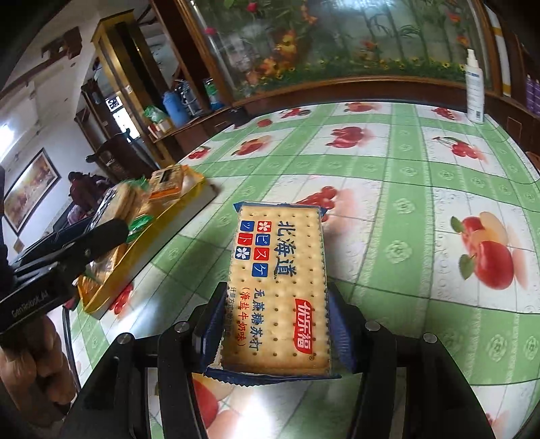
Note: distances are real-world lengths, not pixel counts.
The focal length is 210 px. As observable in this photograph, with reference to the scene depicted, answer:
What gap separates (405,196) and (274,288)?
0.565 feet

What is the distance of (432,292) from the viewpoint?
11.5cm

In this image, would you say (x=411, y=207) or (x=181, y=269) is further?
(x=181, y=269)

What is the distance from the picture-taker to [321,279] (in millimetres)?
114

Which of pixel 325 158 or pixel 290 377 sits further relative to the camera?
pixel 325 158

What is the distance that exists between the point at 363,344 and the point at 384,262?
98 millimetres

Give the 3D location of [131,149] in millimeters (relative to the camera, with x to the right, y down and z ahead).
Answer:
(-847, -492, 943)

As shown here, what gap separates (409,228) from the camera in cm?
16.0

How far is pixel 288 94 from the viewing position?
1.072 metres

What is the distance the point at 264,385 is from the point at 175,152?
2330mm

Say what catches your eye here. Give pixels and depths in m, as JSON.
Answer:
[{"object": "rectangular cracker pack", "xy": [278, 287], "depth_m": 0.110}]

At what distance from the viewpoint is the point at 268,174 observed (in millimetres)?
303

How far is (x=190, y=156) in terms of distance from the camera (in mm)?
519

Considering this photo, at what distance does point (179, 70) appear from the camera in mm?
1373

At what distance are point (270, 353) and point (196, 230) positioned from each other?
214 mm

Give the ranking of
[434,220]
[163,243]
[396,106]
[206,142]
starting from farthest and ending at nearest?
[206,142] → [396,106] → [163,243] → [434,220]

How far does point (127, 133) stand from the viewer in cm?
92.4

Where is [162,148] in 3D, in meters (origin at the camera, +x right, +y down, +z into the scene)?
(-1.193, -0.895, 1.851)
